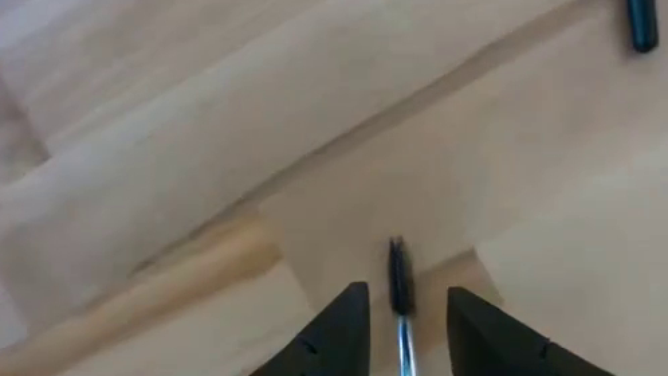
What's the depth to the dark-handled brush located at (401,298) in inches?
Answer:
5.2in
